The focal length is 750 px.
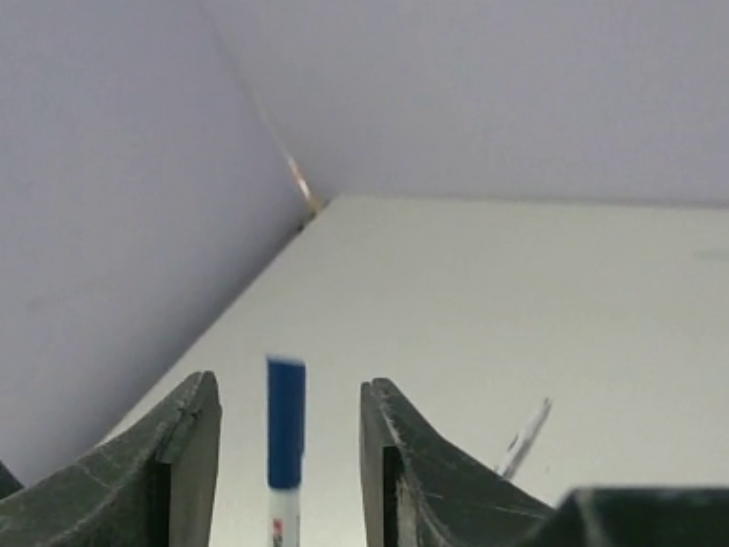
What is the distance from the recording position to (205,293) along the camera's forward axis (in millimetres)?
946

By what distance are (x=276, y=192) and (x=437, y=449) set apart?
0.938m

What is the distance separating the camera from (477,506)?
0.080 meters

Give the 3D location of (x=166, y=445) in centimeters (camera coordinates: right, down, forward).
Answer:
(-2.8, 2.4, 10.3)

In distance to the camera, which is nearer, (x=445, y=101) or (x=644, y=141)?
(x=644, y=141)

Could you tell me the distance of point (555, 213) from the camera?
0.799 m

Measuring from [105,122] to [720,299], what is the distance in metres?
0.637

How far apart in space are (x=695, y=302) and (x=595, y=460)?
0.174m

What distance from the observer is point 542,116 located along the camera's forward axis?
760mm

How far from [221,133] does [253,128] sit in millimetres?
56

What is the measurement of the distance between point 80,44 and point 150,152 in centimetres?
14.1

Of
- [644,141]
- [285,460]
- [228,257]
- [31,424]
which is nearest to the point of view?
[285,460]

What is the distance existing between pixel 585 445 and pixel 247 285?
21.97 inches

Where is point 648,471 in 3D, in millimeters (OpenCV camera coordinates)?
(194, 136, 517)

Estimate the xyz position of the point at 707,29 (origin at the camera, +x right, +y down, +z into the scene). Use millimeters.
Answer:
(271, -193, 613)

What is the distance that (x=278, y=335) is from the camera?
2.676 ft

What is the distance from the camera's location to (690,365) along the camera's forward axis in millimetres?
577

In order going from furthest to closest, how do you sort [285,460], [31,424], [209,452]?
[31,424]
[285,460]
[209,452]

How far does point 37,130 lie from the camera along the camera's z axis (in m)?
0.758

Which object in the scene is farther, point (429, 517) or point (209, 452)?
point (209, 452)

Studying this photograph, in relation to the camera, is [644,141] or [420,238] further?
[420,238]

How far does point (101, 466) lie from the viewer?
0.092 meters

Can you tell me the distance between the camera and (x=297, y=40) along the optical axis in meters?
0.871
